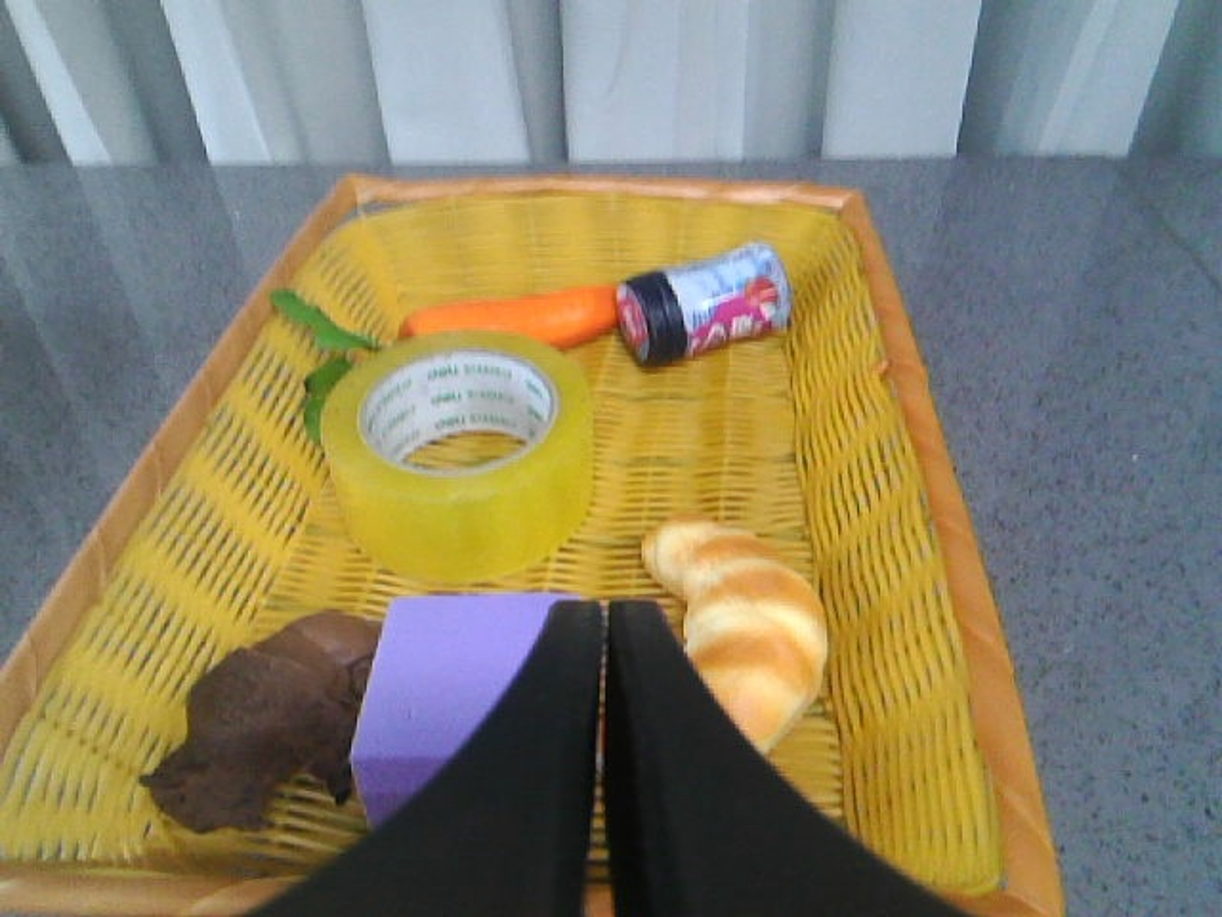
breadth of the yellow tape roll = 10.4 centimetres
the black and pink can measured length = 8.5 centimetres
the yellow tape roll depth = 36.4 centimetres
